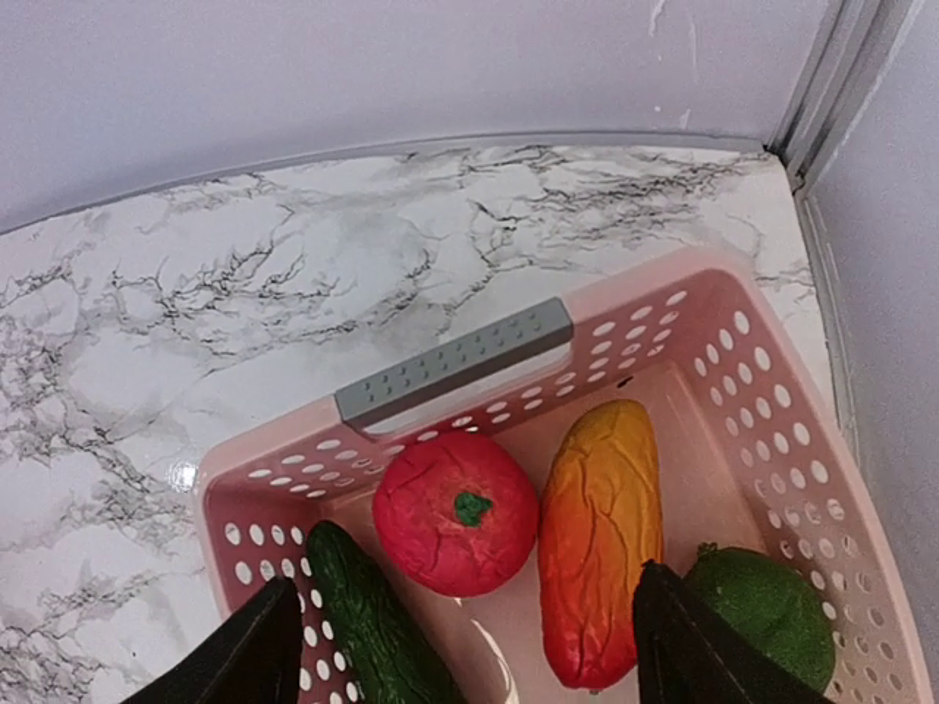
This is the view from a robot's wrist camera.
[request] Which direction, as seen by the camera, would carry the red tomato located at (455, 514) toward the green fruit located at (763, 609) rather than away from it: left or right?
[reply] right
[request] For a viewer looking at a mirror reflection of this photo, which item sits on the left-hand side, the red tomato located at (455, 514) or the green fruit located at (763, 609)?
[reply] the green fruit
